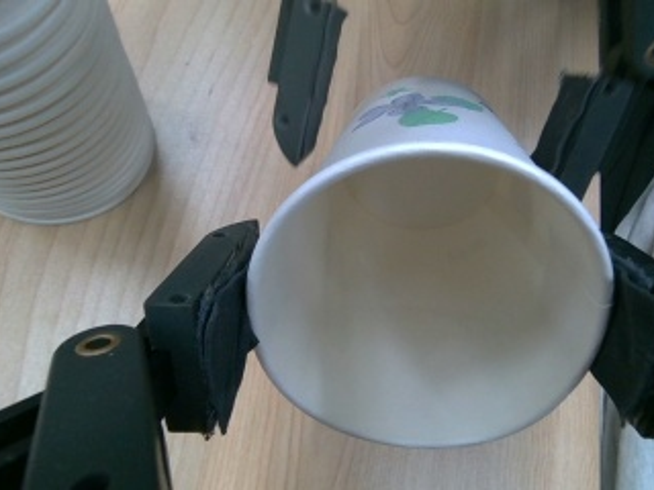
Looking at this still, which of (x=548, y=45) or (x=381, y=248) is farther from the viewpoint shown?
(x=548, y=45)

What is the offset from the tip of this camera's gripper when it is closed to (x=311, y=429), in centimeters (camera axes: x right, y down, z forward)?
(-2.4, 6.5, 6.1)

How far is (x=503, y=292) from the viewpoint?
95 mm

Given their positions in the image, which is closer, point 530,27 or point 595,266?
point 595,266

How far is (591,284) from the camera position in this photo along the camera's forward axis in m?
0.07

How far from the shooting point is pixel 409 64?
0.23m

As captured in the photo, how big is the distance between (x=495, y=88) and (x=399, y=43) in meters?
0.06

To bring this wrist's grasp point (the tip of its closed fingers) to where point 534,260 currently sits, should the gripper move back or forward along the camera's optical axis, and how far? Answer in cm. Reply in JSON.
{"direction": "back", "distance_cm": 2.4}

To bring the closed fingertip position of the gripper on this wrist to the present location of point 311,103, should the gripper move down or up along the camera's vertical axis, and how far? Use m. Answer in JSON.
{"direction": "up", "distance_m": 0.043}

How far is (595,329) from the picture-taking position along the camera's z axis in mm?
71

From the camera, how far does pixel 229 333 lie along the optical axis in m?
0.07

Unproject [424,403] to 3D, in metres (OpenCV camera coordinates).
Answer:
(0.020, 0.032, 0.088)

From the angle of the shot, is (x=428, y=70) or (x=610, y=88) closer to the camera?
(x=610, y=88)

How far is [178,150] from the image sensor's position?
198 millimetres

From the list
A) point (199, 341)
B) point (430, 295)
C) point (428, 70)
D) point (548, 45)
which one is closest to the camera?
point (199, 341)

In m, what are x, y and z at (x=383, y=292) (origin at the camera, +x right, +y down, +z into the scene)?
(0.014, 0.012, 0.107)

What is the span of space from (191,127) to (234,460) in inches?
5.47

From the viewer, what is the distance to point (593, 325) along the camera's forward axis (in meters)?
0.07

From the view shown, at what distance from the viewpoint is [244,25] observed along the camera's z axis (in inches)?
8.72

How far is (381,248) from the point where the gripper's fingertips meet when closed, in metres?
0.01

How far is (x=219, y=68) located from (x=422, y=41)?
10.8cm

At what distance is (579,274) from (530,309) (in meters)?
0.01

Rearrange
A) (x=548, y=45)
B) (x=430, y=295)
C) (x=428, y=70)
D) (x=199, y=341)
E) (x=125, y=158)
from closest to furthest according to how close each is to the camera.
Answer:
(x=199, y=341), (x=430, y=295), (x=125, y=158), (x=428, y=70), (x=548, y=45)

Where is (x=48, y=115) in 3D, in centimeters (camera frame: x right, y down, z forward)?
(-7.5, -3.5, 12.5)

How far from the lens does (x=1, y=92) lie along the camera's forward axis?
0.11m

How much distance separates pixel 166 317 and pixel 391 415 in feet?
0.16

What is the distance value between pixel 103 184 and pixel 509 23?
23.4 cm
